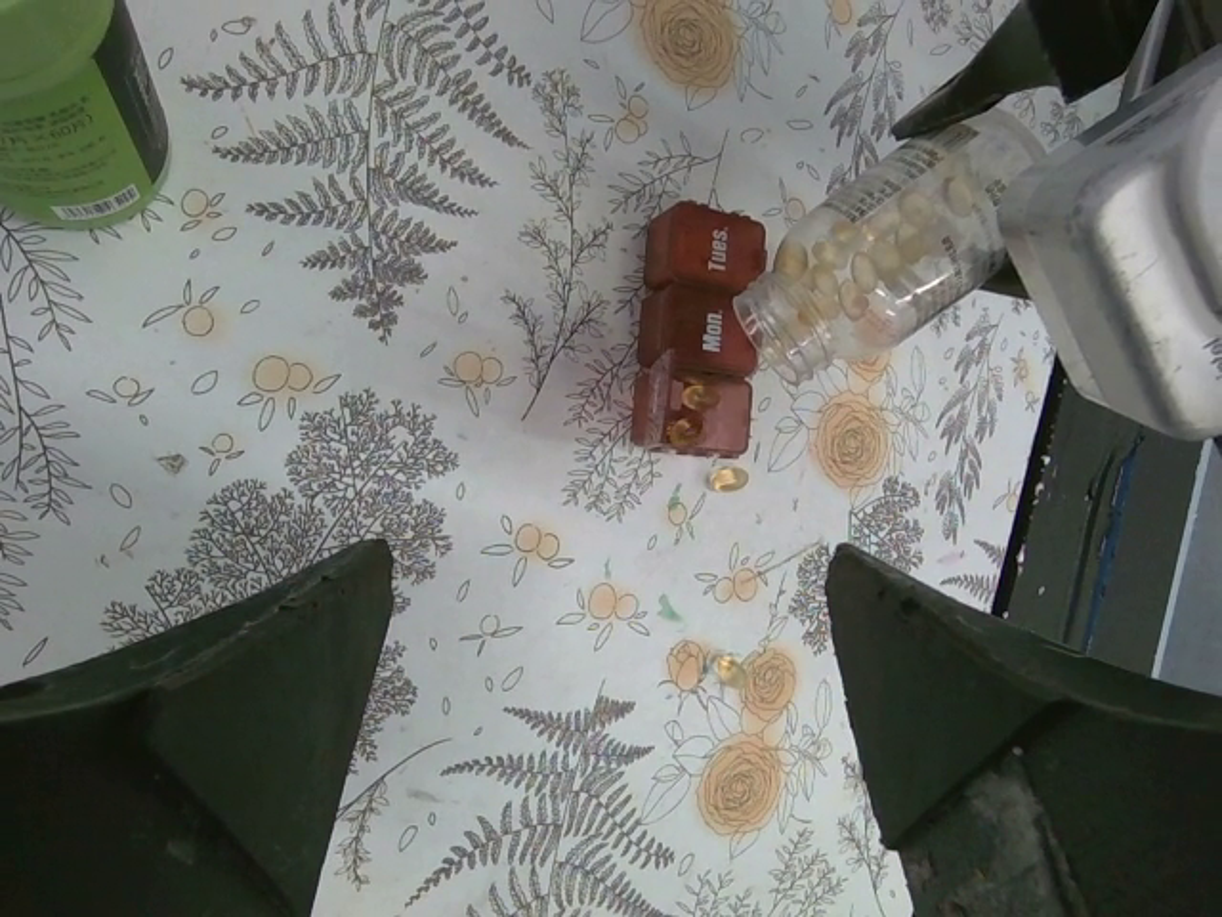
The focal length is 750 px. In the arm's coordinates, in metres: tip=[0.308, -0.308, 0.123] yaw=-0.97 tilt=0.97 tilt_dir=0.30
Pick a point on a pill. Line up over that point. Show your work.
Pill: pixel (791, 256)
Where the gripper would land: (475, 533)
Error right in the picture ≈ 0.081 m
Error up in the picture ≈ 0.088 m
Picture right, in the arm's axes = (cos(yaw), sin(yaw)) = (cos(-0.97), sin(-0.97)) = (0.565, -0.825)
Picture up, in the arm's axes = (-sin(yaw), cos(yaw)) = (0.825, 0.565)
Move = error right * picture right + error up * picture up = 0.081 * (0.565, -0.825) + 0.088 * (0.825, 0.565) = (0.118, -0.017) m
Target = tip + move = (0.308, -0.308) + (0.118, -0.017) = (0.426, -0.325) m
Distance to move = sqrt(0.118^2 + (-0.017)^2) = 0.119 m
Lined up before moving (within 0.02 m)? 0.119 >= 0.02, so no
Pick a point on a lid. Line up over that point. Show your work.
Lid: pixel (44, 33)
Where the gripper would land: (475, 533)
Error right in the picture ≈ -0.097 m
Error up in the picture ≈ 0.087 m
Picture right, in the arm's axes = (cos(yaw), sin(yaw)) = (cos(-0.97), sin(-0.97)) = (0.565, -0.825)
Picture up, in the arm's axes = (-sin(yaw), cos(yaw)) = (0.825, 0.565)
Move = error right * picture right + error up * picture up = -0.097 * (0.565, -0.825) + 0.087 * (0.825, 0.565) = (0.017, 0.129) m
Target = tip + move = (0.308, -0.308) + (0.017, 0.129) = (0.325, -0.179) m
Distance to move = sqrt(0.017^2 + 0.129^2) = 0.130 m
Lined up before moving (within 0.02 m)? 0.130 >= 0.02, so no
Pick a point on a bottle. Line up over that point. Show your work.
Bottle: pixel (905, 239)
Where the gripper would land: (475, 533)
Error right in the picture ≈ 0.103 m
Error up in the picture ≈ 0.088 m
Picture right, in the arm's axes = (cos(yaw), sin(yaw)) = (cos(-0.97), sin(-0.97)) = (0.565, -0.825)
Picture up, in the arm's axes = (-sin(yaw), cos(yaw)) = (0.825, 0.565)
Move = error right * picture right + error up * picture up = 0.103 * (0.565, -0.825) + 0.088 * (0.825, 0.565) = (0.131, -0.035) m
Target = tip + move = (0.308, -0.308) + (0.131, -0.035) = (0.439, -0.343) m
Distance to move = sqrt(0.131^2 + (-0.035)^2) = 0.136 m
Lined up before moving (within 0.02 m)? 0.136 >= 0.02, so no
